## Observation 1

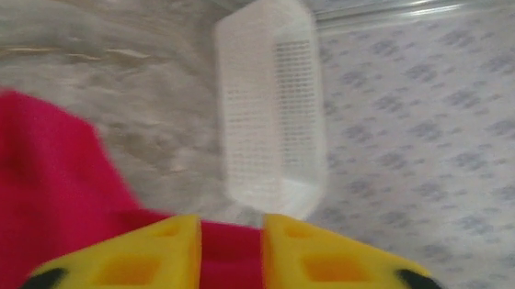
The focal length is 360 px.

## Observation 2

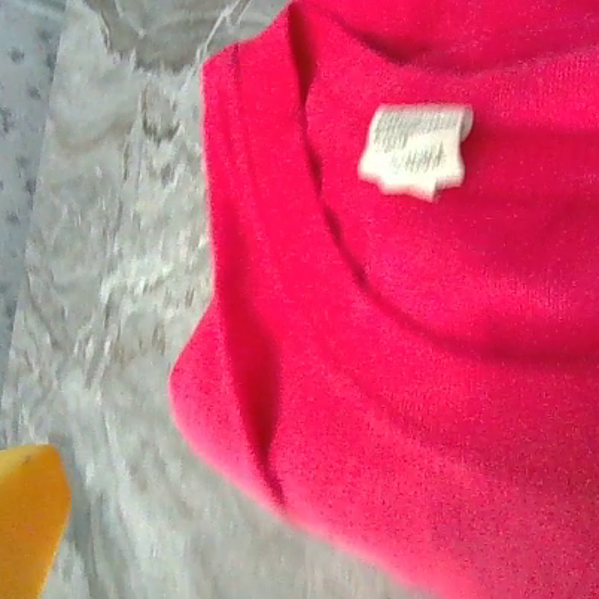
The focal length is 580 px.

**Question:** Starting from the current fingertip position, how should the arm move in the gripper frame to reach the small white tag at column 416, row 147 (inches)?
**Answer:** Right 0.6 inches, then up 1.5 inches, then forward 2.2 inches

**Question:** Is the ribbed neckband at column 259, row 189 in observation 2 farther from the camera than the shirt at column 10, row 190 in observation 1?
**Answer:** No

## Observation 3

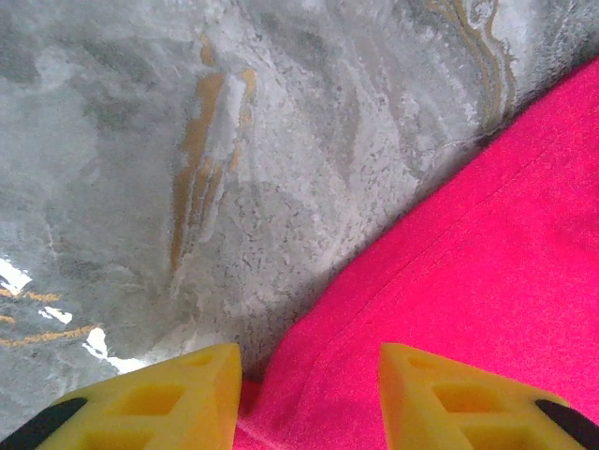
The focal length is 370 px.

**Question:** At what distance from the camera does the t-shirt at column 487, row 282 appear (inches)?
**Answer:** 4.7 inches

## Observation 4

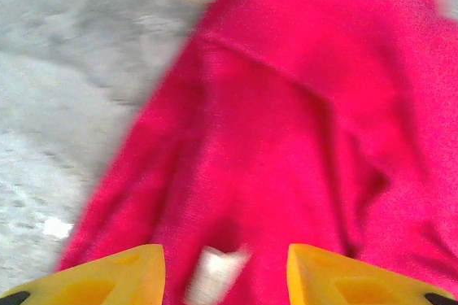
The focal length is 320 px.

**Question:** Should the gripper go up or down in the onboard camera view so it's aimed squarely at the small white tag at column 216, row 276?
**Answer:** Down

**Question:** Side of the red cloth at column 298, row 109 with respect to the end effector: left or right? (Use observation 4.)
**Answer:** Right

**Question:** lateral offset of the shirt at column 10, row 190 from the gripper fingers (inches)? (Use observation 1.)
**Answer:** Left 5.5 inches

